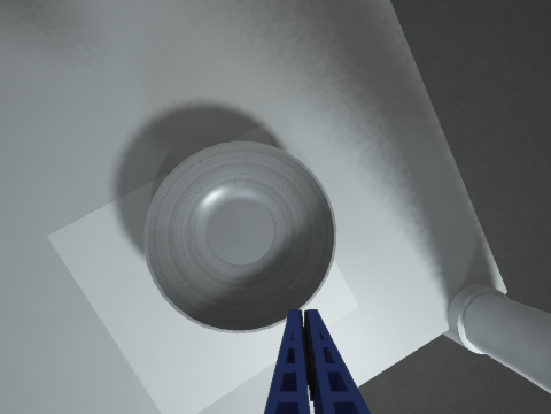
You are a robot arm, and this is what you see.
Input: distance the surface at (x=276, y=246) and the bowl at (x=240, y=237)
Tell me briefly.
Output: roughly 0.044 metres
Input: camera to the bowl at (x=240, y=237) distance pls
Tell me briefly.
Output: Maybe 0.349 metres.
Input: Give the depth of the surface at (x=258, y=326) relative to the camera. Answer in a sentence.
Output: It's 0.301 metres away.
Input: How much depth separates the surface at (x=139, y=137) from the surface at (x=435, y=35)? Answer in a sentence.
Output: My estimate is 0.954 metres.
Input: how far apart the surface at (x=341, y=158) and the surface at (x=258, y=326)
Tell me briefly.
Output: Estimated: 0.222 metres.
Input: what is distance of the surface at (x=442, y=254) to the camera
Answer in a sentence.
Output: I'd estimate 0.404 metres.
